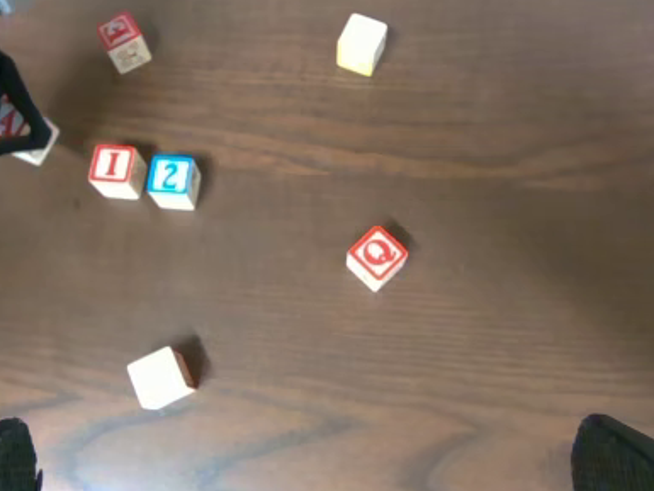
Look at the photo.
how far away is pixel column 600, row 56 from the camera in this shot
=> 45.8 centimetres
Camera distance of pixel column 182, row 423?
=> 36.9 centimetres
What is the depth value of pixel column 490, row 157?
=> 43.1 centimetres
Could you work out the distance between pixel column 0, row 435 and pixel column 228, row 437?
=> 30.2 centimetres
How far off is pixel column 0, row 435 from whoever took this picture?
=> 8.2 centimetres
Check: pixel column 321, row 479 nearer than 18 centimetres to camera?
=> No
